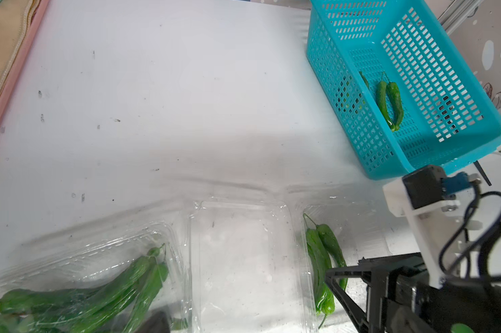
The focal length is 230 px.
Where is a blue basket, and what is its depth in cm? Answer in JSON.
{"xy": [374, 35], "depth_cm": 50.6}
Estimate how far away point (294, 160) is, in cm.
37.6
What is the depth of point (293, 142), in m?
0.39
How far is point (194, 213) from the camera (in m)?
0.31
